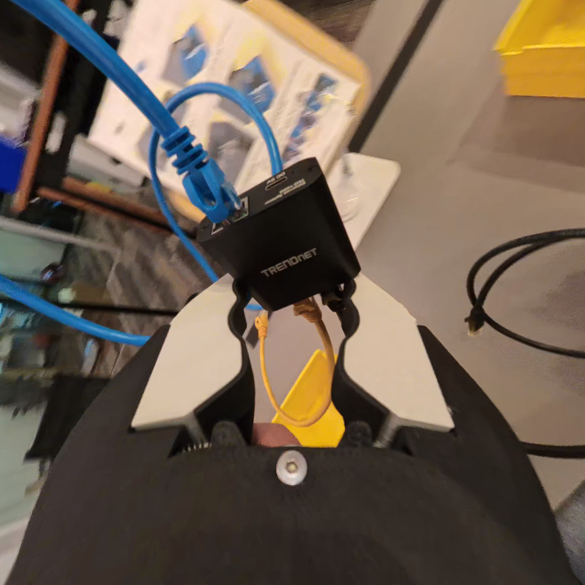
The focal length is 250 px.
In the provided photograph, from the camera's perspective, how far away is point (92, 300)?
3.36 metres

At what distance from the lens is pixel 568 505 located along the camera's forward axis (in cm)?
32.8

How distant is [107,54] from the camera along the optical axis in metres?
0.07

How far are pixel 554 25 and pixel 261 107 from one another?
0.47m

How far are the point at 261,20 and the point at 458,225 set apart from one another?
17.77 inches

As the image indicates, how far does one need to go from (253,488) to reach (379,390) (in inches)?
1.51

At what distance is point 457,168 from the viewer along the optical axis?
0.45 m

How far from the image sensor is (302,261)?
10.5cm

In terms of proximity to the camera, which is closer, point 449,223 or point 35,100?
point 449,223

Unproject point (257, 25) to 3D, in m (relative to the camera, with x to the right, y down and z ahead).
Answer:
(-0.053, -0.407, 0.384)

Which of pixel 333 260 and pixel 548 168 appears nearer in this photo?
pixel 333 260

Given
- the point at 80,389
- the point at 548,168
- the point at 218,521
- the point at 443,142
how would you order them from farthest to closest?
the point at 80,389 > the point at 443,142 > the point at 548,168 > the point at 218,521

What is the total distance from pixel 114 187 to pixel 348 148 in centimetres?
423.3

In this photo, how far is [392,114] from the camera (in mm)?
545

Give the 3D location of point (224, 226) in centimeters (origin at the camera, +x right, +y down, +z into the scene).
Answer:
(-2.5, -2.5, 9.4)

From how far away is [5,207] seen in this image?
4.77 metres

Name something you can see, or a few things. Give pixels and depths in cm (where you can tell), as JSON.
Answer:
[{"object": "grey desk", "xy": [479, 195], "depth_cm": 42.1}, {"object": "blue ethernet cord", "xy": [208, 189]}, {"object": "short yellow ethernet cord", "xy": [299, 423]}, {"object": "stand", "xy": [253, 85], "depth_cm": 40.4}, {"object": "yellow bin", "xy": [551, 56], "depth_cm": 32.0}, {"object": "black cord", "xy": [489, 279]}]

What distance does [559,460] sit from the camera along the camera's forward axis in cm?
32.3
